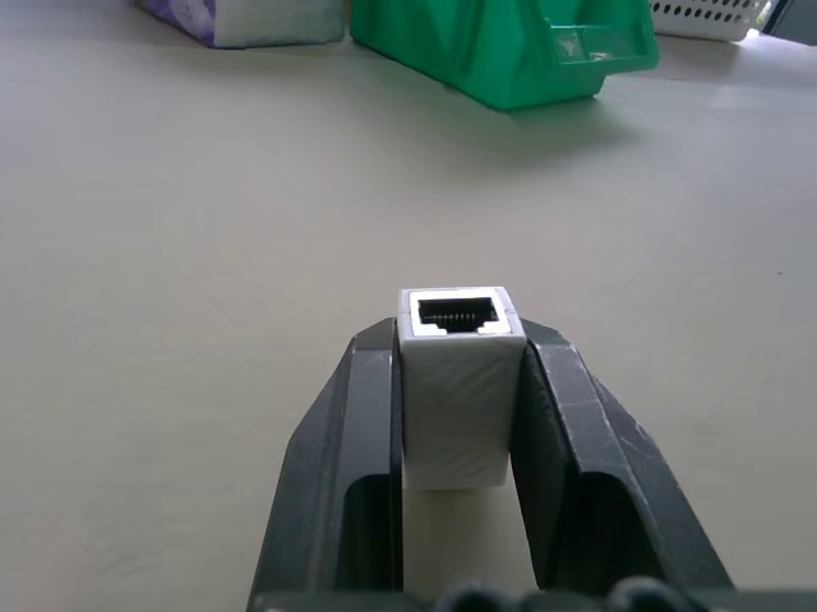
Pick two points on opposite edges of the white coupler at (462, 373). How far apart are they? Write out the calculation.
Physical size: about 3.8 cm
Edge pixels: (460, 287), (466, 488)
Apparent size = sqrt((466 - 460)^2 + (488 - 287)^2) = 201 px
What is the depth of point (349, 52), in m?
0.318
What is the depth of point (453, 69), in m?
0.279
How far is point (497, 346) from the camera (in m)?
0.080
